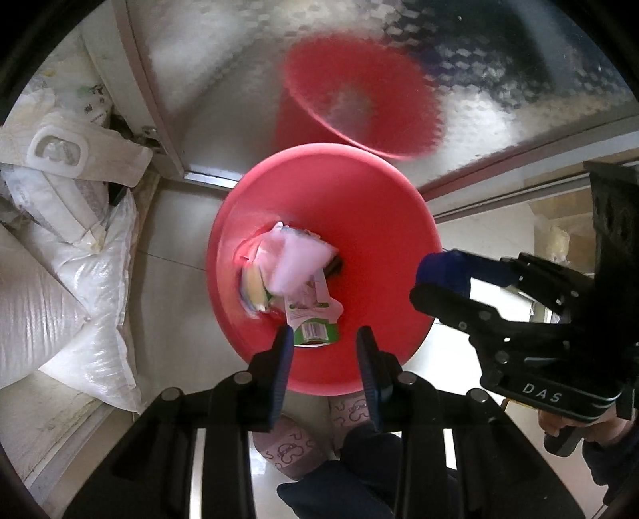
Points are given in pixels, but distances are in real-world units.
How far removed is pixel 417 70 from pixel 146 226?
344 mm

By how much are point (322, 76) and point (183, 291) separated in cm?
29.3

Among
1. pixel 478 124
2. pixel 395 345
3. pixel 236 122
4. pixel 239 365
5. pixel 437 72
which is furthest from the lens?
pixel 239 365

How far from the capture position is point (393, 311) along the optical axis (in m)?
0.245

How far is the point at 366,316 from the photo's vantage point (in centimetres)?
26.9

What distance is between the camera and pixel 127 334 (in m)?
0.237

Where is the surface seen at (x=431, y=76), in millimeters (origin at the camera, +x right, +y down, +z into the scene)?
(62, -109, 97)

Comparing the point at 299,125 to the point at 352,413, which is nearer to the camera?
the point at 299,125

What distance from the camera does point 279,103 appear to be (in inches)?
5.75

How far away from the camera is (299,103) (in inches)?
5.80

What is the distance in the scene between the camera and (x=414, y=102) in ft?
0.409

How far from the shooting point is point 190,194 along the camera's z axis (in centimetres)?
29.1

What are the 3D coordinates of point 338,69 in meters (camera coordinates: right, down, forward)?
(0.010, -0.116, 0.109)

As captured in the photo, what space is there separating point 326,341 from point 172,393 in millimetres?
191

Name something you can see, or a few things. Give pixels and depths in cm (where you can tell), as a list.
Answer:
- frosted metal door [224,80]: 11.8 cm
- red bin [383,223]: 24.1 cm
- pale floor [175,239]: 28.4 cm
- trash [295,272]

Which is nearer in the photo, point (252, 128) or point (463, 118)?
point (463, 118)

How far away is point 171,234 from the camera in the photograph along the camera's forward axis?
0.282m

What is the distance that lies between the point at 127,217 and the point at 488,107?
35.4 centimetres
